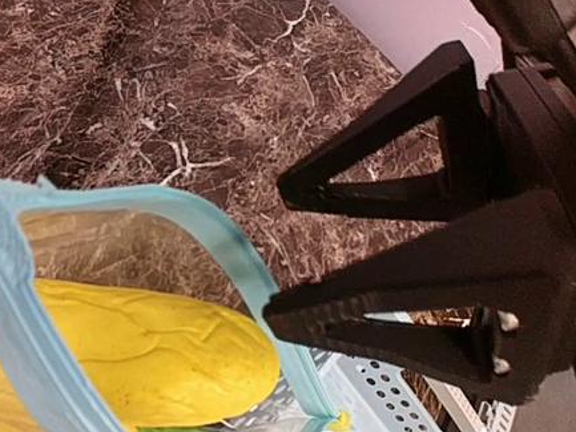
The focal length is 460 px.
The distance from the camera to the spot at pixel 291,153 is 42.8 centimeters.
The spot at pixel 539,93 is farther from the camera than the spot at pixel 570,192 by 2.3 centimeters.
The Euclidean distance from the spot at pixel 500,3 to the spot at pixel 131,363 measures 12.6 centimeters.
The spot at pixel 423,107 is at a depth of 13.7 centimeters.
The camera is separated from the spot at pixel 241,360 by 13.5 centimeters.
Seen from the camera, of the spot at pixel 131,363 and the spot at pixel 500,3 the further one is the spot at pixel 131,363.
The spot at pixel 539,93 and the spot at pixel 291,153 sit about 33.0 centimeters from each other.
